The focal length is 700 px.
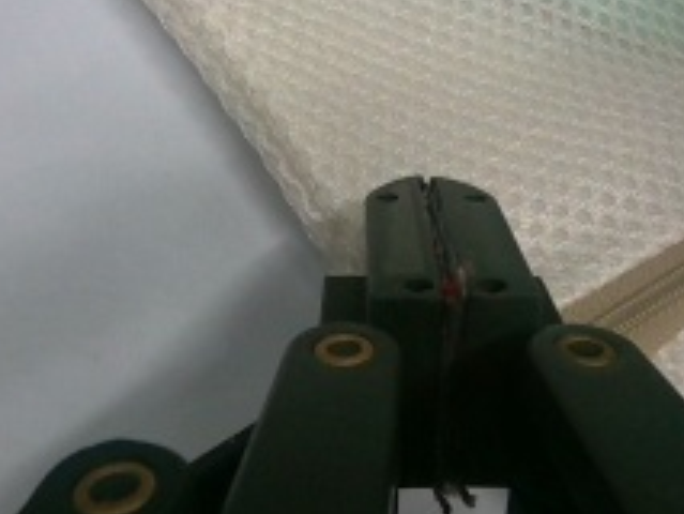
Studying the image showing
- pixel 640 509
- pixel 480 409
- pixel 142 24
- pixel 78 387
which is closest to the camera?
pixel 640 509

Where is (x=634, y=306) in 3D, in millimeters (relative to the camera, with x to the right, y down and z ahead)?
(44, 8, 105)

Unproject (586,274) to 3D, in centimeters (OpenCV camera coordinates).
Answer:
(3.8, 0.3, 10.7)

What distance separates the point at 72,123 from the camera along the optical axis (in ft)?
0.381

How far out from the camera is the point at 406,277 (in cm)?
7.8

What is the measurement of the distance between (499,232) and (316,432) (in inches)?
1.52

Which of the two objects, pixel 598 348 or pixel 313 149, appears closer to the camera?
pixel 598 348

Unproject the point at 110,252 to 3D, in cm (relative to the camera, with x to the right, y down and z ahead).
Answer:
(-3.6, -0.1, 10.9)

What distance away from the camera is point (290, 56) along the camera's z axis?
126 mm

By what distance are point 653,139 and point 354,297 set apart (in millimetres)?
83

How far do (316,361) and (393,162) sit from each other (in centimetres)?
5.6

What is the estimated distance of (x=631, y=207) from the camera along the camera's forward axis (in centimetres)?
11.7

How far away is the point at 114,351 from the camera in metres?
0.104

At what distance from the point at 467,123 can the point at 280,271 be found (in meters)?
0.046

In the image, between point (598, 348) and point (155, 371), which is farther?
point (155, 371)

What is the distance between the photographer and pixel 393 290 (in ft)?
0.249

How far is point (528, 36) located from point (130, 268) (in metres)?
0.091

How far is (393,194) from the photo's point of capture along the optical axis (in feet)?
0.317

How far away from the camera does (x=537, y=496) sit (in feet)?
0.233

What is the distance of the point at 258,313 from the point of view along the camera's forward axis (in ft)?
0.360

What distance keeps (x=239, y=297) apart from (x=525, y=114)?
6.5 centimetres

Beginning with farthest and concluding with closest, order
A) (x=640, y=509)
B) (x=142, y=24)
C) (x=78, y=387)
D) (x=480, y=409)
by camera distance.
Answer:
(x=142, y=24) > (x=78, y=387) > (x=480, y=409) > (x=640, y=509)

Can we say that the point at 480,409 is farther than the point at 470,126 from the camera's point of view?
No
